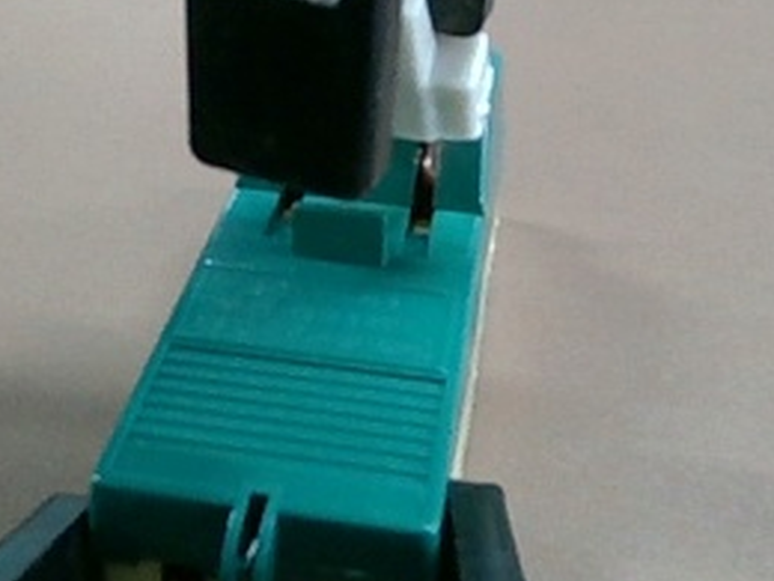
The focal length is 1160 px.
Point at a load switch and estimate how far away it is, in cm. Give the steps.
Position in the image: (308, 403)
Edges: (143, 374), (465, 414)
Apparent size = √((465 − 143)² + (414 − 374)²) = 324 px
True size ≈ 4.3 cm
Depth = focal length × true size ÷ apparent size = 1160 × 4.3 ÷ 324 = 15.4 cm
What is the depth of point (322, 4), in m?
0.123
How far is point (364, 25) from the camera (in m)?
0.130
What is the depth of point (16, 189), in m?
0.255
